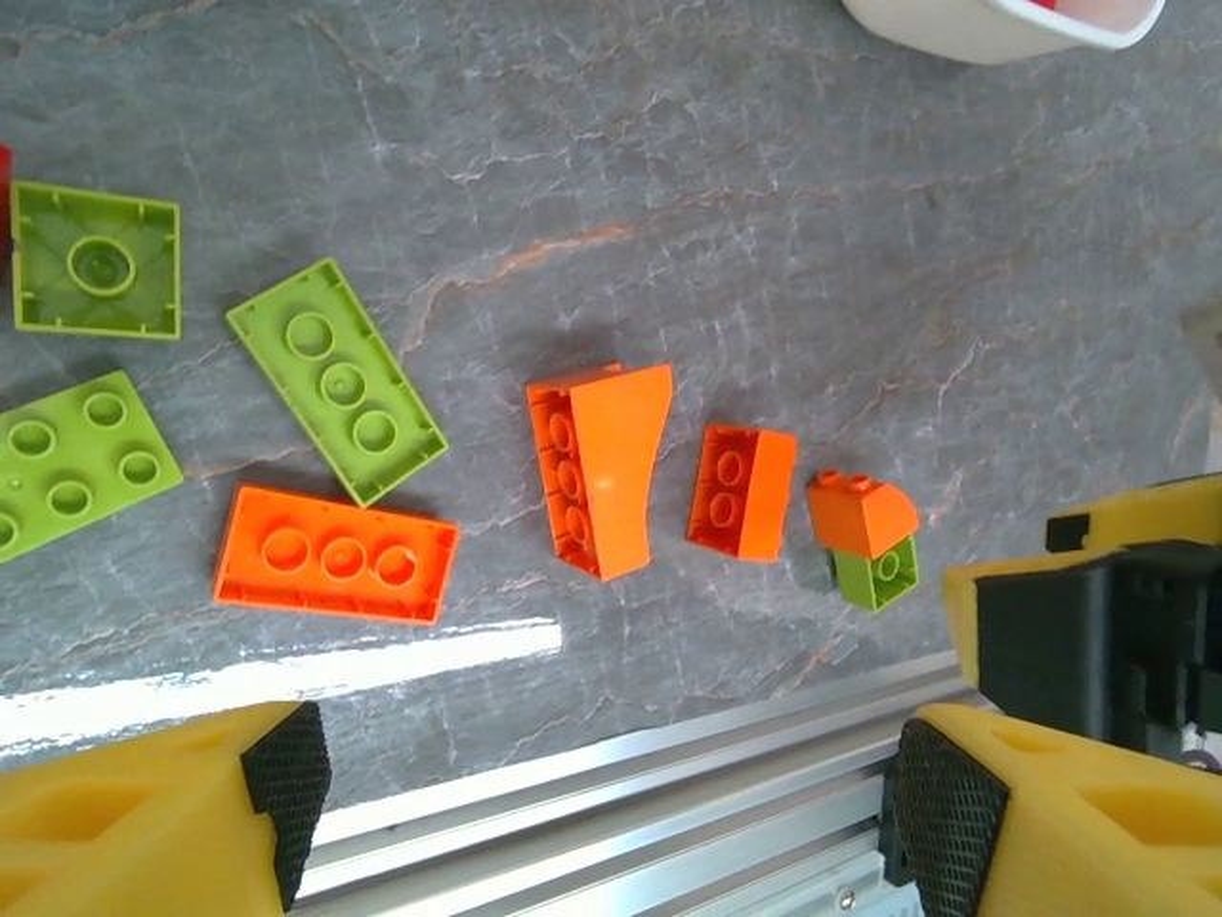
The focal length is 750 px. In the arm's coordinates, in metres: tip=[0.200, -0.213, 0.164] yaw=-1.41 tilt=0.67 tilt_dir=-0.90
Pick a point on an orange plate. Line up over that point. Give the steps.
Orange plate: at (745, 476)
Spot straight below the gripper: (326, 529)
Error right in the picture ≈ 0.144 m
Error up in the picture ≈ 0.002 m
Picture right, in the arm's axes = (cos(yaw), sin(yaw)) = (cos(-1.41), sin(-1.41)) = (0.160, -0.987)
Picture up, in the arm's axes = (-sin(yaw), cos(yaw)) = (0.987, 0.160)
Move = error right × picture right + error up × picture up = 0.144 × (0.160, -0.987) + 0.002 × (0.987, 0.160) = (0.025, -0.142) m
Target = tip + move = (0.200, -0.213) + (0.025, -0.142) = (0.225, -0.355) m
Length of the move = √(0.025² + (-0.142)²) = 0.144 m
Lined up to begin with (within 0.02 m)? 0.144 ≥ 0.02, so no
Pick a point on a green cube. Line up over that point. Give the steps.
Green cube: at (96, 256)
Spot straight below the gripper: (326, 529)
Error right in the picture ≈ -0.048 m
Error up in the picture ≈ 0.073 m
Picture right, in the arm's axes = (cos(yaw), sin(yaw)) = (cos(-1.41), sin(-1.41)) = (0.160, -0.987)
Picture up, in the arm's axes = (-sin(yaw), cos(yaw)) = (0.987, 0.160)
Move = error right × picture right + error up × picture up = -0.048 × (0.160, -0.987) + 0.073 × (0.987, 0.160) = (0.064, 0.059) m
Target = tip + move = (0.200, -0.213) + (0.064, 0.059) = (0.264, -0.154) m
Length of the move = √(0.064² + 0.059²) = 0.087 m
Lined up to begin with (within 0.02 m)? 0.087 ≥ 0.02, so no
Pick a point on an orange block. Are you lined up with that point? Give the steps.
Orange block: at (298, 553)
Spot straight below the gripper: (326, 529)
Error right in the picture ≈ -0.008 m
Error up in the picture ≈ -0.006 m
Picture right, in the arm's axes = (cos(yaw), sin(yaw)) = (cos(-1.41), sin(-1.41)) = (0.160, -0.987)
Picture up, in the arm's axes = (-sin(yaw), cos(yaw)) = (0.987, 0.160)
Move = error right × picture right + error up × picture up = -0.008 × (0.160, -0.987) + (-0.006) × (0.987, 0.160) = (-0.007, 0.007) m
Target = tip + move = (0.200, -0.213) + (-0.007, 0.007) = (0.193, -0.206) m
Length of the move = √((-0.007)² + 0.007²) = 0.010 m
Lined up (within 0.02 m)? 0.010 < 0.02, so yes
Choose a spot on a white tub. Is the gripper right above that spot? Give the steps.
White tub: at (961, 29)
Spot straight below the gripper: (326, 529)
Error right in the picture ≈ 0.243 m
Error up in the picture ≈ 0.170 m
Picture right, in the arm's axes = (cos(yaw), sin(yaw)) = (cos(-1.41), sin(-1.41)) = (0.160, -0.987)
Picture up, in the arm's axes = (-sin(yaw), cos(yaw)) = (0.987, 0.160)
Move = error right × picture right + error up × picture up = 0.243 × (0.160, -0.987) + 0.170 × (0.987, 0.160) = (0.207, -0.213) m
Target = tip + move = (0.200, -0.213) + (0.207, -0.213) = (0.407, -0.426) m
Length of the move = √(0.207² + (-0.213)²) = 0.297 m
Lined up (within 0.02 m)? 0.297 ≥ 0.02, so no
